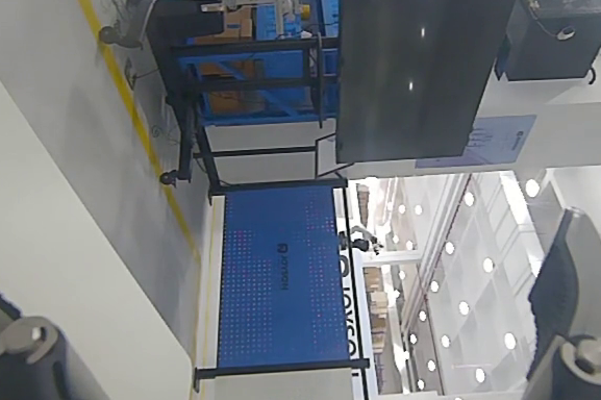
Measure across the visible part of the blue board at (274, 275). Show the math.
True size ≈ 85.9 cm
Opposite edges: (221, 278), (340, 272)
Size in pixels = sqrt((340 - 221)^2 + (278 - 272)^2) = 119 px
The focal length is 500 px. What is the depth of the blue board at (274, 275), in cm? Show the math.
Depth = focal length * true size / size in pixels = 500 * 85.9 / 119 = 360.9 cm
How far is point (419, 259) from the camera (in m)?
6.04
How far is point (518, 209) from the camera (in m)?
5.40
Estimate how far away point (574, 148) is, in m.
3.76
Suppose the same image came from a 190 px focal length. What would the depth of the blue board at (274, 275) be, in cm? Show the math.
Depth = focal length * true size / size in pixels = 190 * 85.9 / 119 = 137.2 cm
